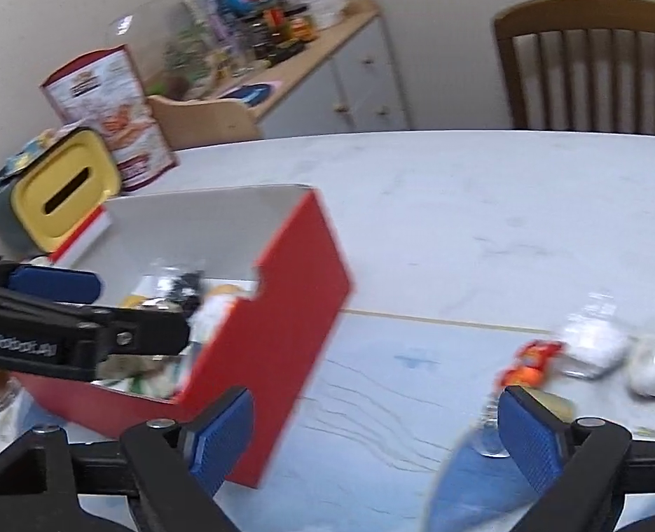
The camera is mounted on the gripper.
Q1. Work out how far pixel (403, 254) is from the camera's viewpoint. Reply in plain English.
A1. Close to 0.495 meters.

Q2. Work out how far pixel (268, 332) is from the camera's viewpoint. Reply in plain English.
A2. Close to 0.361 meters.

Q3. Work out how far pixel (526, 85) is from the camera's viewpoint. Reply in plain English.
A3. Close to 1.093 meters.

Q4. Work out how far pixel (361, 208) is from the camera's viewpoint. Reply in plain English.
A4. Close to 0.579 meters.

